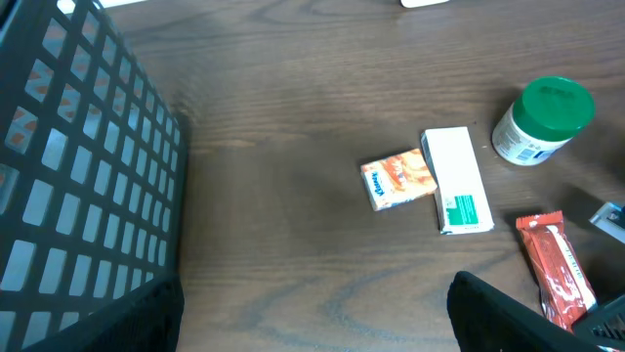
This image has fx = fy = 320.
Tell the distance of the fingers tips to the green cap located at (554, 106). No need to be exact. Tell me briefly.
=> I estimate 34 cm.
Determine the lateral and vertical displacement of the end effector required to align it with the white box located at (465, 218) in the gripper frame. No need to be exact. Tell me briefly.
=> You'd move 16 cm right and 12 cm down.
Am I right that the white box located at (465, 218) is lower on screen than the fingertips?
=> No.
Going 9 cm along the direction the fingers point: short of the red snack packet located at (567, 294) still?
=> yes
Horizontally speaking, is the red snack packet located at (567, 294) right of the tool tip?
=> yes
